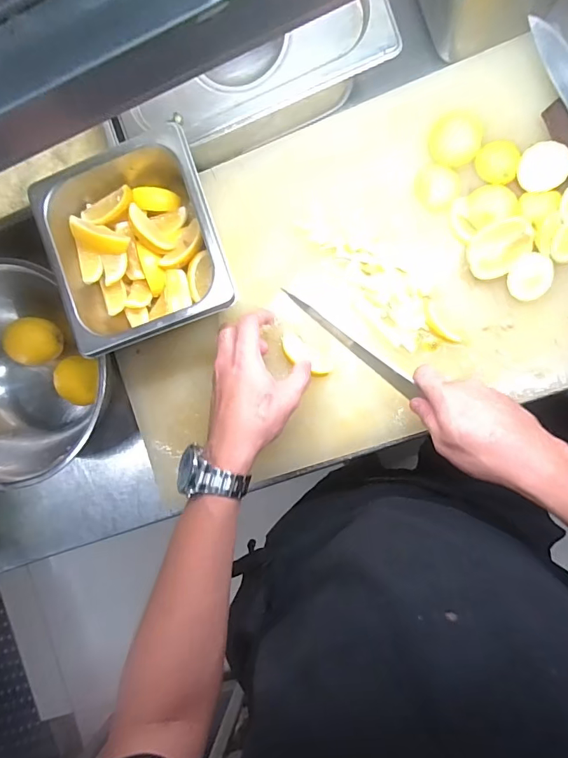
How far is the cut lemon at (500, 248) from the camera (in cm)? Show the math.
Opposite edges: (472, 274), (529, 222)
Actual size ≈ 7.8 cm
Size in the image = √((529 - 472)² + (274 - 222)²) = 77 px
Focal length ≈ 440 px
Distance = focal length · actual size / size in the image = 440 · 7.8 / 77 = 44.6 cm
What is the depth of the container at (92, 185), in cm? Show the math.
Opposite edges: (97, 154), (157, 335)
Actual size ≈ 19.0 cm
Size in the image = √((157 - 97)² + (335 - 154)²) = 191 px
Distance = focal length · actual size / size in the image = 440 · 19.0 / 191 = 43.8 cm
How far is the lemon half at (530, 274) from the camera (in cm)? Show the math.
Opposite edges: (530, 252), (530, 302)
Actual size ≈ 5.0 cm
Size in the image = 302 - 252 = 50 px
Distance = focal length · actual size / size in the image = 440 · 5.0 / 50 = 44.0 cm
